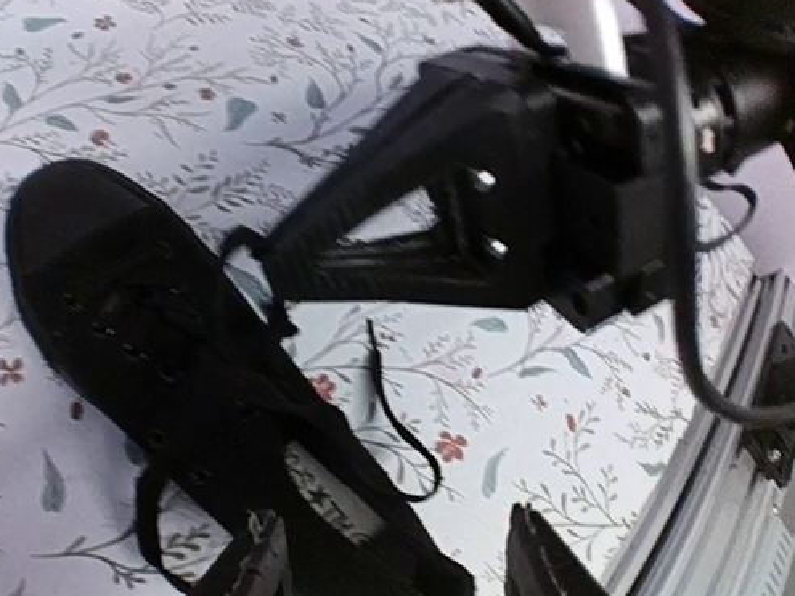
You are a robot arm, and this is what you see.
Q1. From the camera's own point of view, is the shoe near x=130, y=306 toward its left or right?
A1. left

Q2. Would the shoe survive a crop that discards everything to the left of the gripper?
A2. no

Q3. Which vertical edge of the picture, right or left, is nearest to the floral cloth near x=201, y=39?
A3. left

